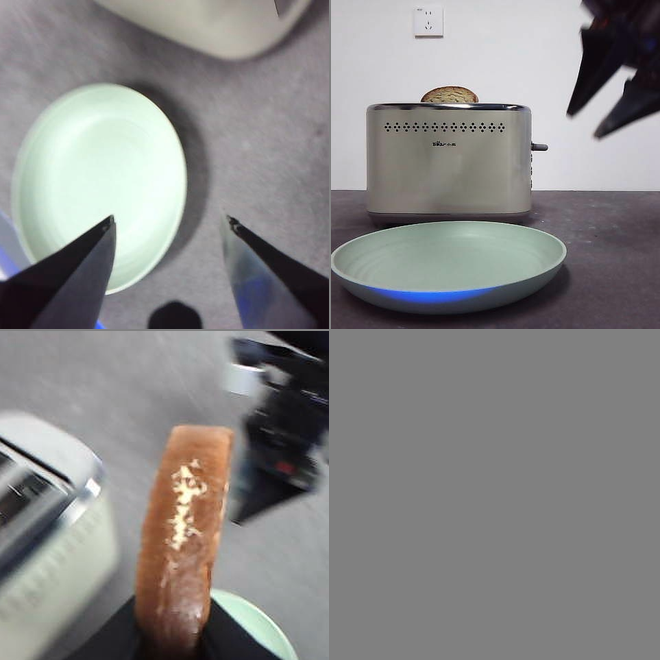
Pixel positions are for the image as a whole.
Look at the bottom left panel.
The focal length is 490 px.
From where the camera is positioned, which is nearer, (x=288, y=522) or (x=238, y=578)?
(x=238, y=578)

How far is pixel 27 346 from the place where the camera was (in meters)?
0.852

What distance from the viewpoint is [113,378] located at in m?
0.800

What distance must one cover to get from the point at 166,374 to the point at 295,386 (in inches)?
17.66

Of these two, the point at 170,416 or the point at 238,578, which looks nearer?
the point at 238,578

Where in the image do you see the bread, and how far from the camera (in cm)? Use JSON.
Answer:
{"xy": [184, 535], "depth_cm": 9.7}

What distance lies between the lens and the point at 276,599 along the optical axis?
0.573 metres

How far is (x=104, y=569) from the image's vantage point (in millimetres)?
548

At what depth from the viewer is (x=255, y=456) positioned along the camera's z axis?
41.4 centimetres

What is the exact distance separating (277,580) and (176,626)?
0.515 m

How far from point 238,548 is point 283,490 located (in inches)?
8.46

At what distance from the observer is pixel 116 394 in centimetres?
77.9

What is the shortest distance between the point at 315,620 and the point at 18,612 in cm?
32.9

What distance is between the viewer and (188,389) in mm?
780

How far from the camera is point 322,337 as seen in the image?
34.2 cm

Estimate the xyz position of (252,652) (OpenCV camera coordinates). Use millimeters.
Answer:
(16, 30, 91)

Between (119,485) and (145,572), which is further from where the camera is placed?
(119,485)

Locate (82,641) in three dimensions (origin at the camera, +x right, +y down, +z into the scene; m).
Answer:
(-0.092, 0.164, 0.548)
